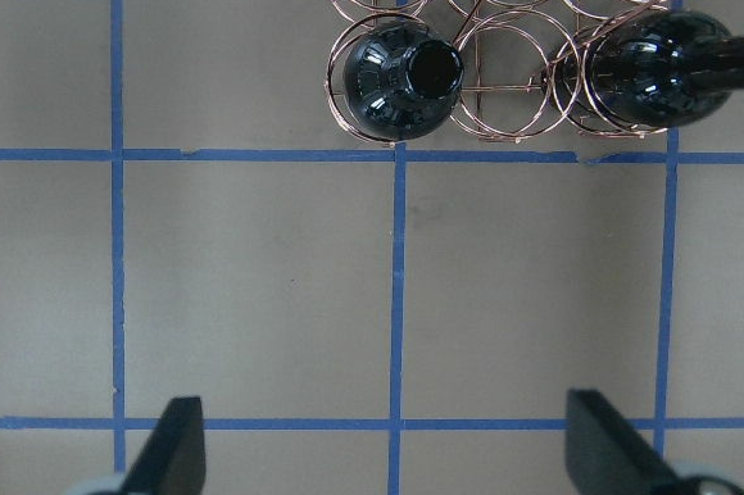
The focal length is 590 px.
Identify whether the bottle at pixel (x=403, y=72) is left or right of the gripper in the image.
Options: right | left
right
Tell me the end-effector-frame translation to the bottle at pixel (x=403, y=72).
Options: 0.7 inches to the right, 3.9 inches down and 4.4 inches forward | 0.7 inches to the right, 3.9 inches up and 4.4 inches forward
0.7 inches to the right, 3.9 inches up and 4.4 inches forward
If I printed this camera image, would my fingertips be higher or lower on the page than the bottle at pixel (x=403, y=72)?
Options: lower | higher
lower
